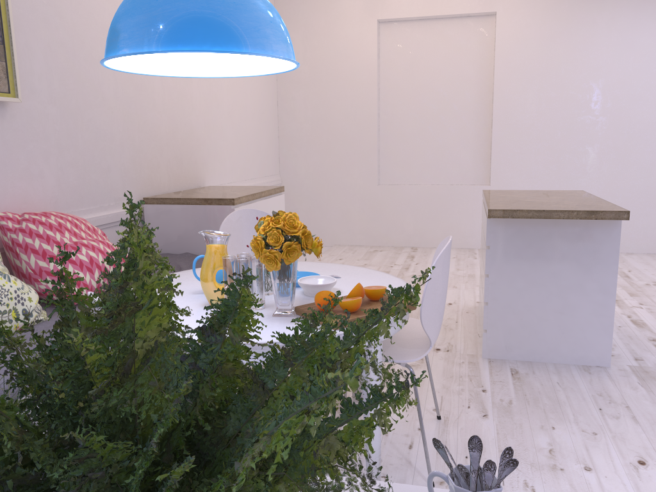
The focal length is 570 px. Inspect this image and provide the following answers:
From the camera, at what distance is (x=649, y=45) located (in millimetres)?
5551

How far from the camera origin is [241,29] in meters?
1.45

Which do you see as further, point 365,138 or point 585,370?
point 365,138

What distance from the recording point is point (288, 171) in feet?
21.8

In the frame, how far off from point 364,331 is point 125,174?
137 inches

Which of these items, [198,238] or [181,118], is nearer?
[198,238]

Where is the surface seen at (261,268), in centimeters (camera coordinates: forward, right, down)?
(192, -22, 7)

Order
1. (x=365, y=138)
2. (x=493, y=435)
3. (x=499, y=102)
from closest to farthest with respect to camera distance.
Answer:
1. (x=493, y=435)
2. (x=499, y=102)
3. (x=365, y=138)

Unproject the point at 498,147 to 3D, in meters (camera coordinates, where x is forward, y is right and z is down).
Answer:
(6.05, 1.81, -1.05)

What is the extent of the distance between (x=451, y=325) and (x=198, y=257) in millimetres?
2114

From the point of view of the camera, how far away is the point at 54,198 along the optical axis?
3042 millimetres

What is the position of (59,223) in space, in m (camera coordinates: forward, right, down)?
(2.68, -1.26, -0.11)

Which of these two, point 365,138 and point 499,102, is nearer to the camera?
point 499,102

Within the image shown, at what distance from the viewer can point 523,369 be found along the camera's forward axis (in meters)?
2.97

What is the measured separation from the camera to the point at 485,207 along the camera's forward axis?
11.4 ft

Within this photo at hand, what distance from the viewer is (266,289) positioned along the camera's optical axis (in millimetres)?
2110

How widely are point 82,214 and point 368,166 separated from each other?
3.73 m

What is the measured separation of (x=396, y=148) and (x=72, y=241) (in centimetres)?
441

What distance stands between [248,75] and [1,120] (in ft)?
4.86

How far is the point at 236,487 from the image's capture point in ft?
0.99

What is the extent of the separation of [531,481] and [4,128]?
2.74 m

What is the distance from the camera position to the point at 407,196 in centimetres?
637

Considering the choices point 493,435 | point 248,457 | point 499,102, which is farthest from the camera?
point 499,102
